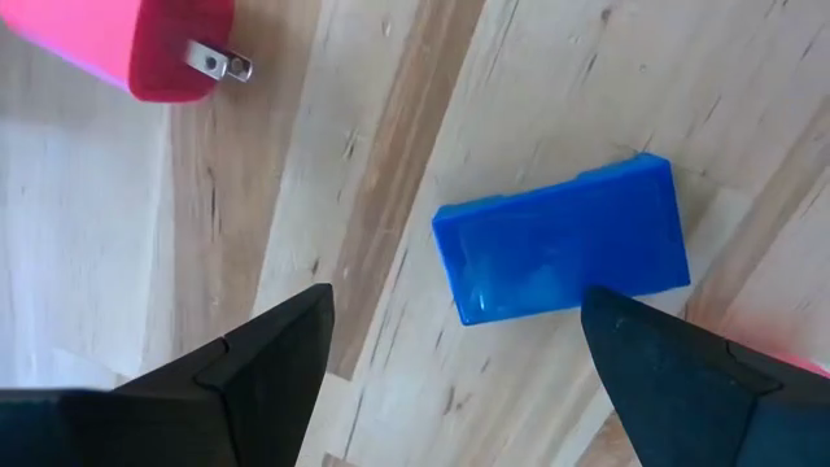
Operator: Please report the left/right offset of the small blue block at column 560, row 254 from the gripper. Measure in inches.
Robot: Maybe 1.1in right.
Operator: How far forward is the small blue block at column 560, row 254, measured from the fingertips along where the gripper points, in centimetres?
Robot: About 0.6cm, forward only.
